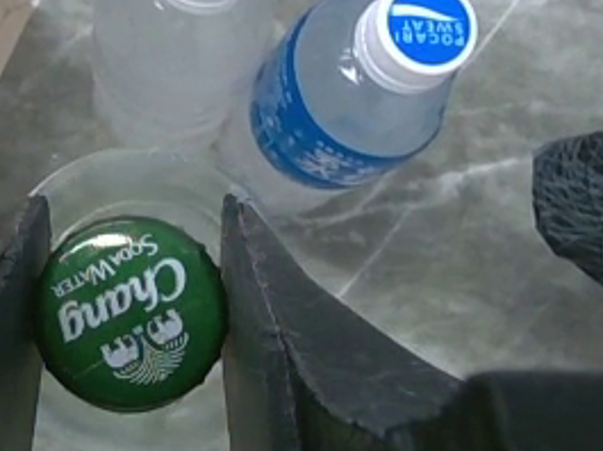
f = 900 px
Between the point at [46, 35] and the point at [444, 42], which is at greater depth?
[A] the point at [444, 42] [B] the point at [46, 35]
B
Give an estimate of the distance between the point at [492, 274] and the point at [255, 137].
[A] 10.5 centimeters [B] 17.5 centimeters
B
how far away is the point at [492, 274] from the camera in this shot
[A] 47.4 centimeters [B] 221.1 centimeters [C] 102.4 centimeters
A
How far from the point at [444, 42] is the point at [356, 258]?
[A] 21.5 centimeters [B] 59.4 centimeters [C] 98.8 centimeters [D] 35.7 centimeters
A
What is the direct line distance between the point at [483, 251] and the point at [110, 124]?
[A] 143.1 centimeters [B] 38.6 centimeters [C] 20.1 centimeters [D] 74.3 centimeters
C
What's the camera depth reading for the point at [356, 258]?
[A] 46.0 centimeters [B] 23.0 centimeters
A
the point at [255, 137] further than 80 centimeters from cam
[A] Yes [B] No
B
